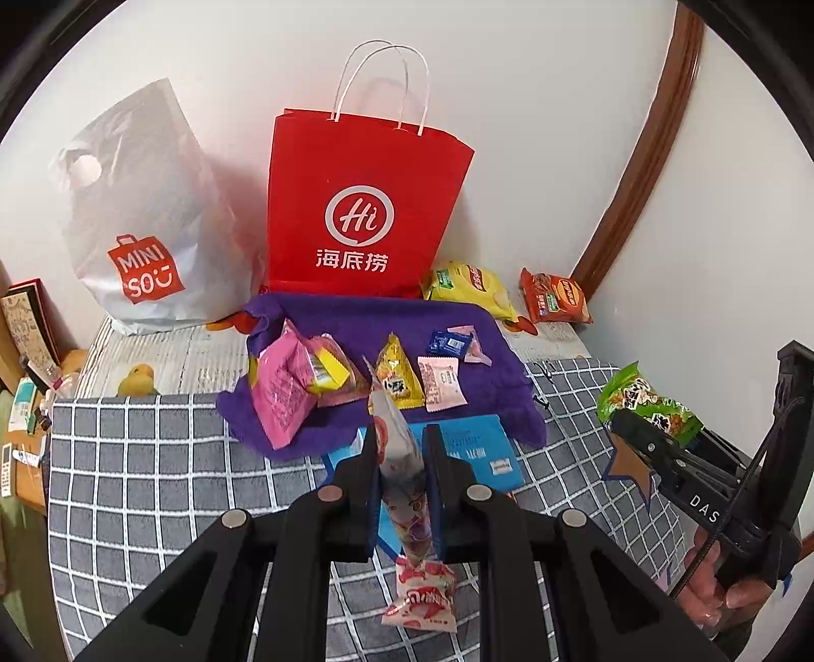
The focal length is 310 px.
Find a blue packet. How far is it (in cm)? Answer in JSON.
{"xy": [445, 343], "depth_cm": 43.0}
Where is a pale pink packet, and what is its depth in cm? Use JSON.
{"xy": [439, 370], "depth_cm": 39.9}
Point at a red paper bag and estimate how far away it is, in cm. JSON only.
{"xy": [362, 194], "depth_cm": 33.1}
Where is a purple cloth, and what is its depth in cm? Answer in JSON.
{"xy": [360, 323], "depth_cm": 44.4}
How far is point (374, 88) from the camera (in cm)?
31.9
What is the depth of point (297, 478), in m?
0.28
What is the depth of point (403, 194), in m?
0.34
